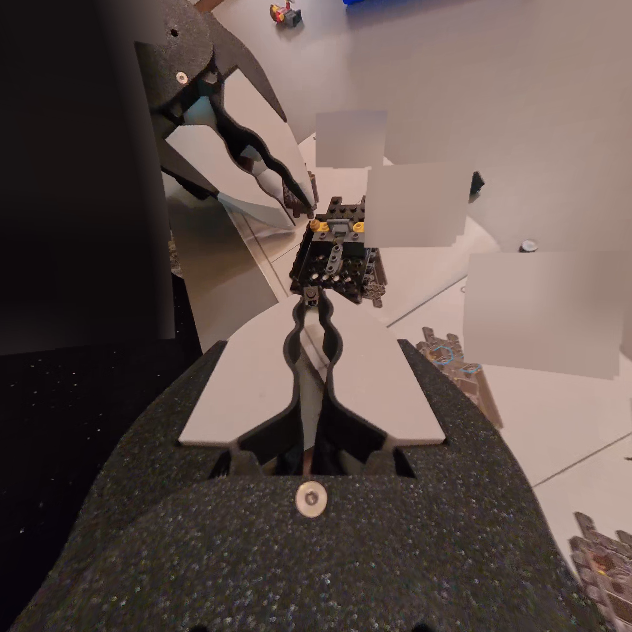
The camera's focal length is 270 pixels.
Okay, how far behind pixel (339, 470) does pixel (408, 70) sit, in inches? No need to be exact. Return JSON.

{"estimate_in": 3}

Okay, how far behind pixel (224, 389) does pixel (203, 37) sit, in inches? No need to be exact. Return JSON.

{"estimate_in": 3}

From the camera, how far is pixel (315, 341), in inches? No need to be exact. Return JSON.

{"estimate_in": 7}

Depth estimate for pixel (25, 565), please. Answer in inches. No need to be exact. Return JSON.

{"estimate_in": 5}

